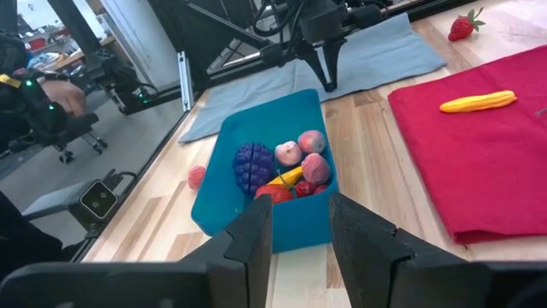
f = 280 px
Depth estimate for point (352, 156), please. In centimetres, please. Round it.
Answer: about 32 cm
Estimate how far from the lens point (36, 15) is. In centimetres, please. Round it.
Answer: about 358 cm
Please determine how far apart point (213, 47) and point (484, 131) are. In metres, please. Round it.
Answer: about 0.60 m
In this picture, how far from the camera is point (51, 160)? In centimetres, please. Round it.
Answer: about 356 cm
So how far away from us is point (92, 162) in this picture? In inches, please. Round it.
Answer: about 117 in
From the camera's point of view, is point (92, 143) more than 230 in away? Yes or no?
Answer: no
